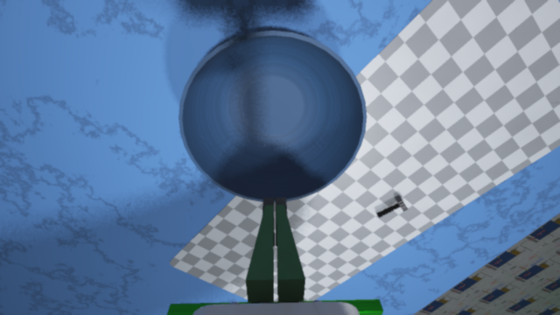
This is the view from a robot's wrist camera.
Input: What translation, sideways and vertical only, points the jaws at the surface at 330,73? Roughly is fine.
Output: 5 cm to the right / 6 cm up
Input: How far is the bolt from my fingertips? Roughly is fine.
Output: 23 cm
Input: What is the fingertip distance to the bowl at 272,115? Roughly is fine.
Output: 13 cm
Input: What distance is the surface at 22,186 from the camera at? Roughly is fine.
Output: 33 cm
